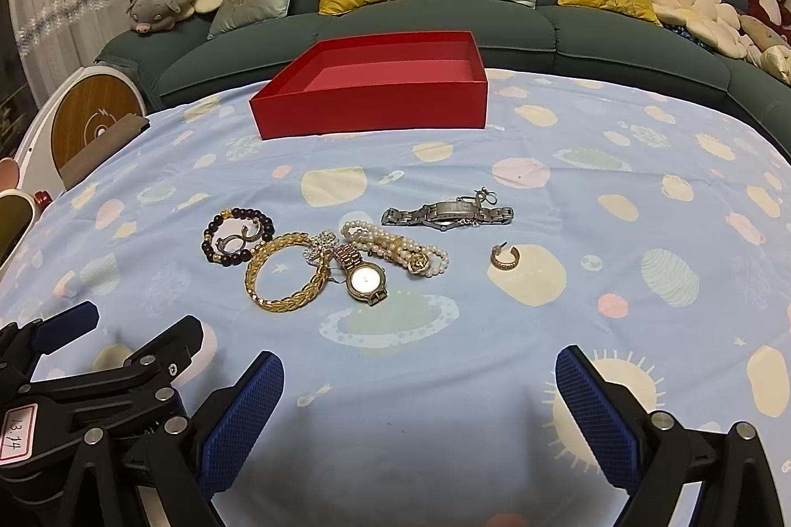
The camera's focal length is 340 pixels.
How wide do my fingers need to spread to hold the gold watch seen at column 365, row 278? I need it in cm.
2.1 centimetres or so.
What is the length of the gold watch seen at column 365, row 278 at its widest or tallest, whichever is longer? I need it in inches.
I'd say 1.4 inches.
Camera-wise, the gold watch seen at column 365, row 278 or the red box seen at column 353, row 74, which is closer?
The gold watch sits closer.
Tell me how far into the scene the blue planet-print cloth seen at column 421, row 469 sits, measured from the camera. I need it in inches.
Around 4.9 inches.
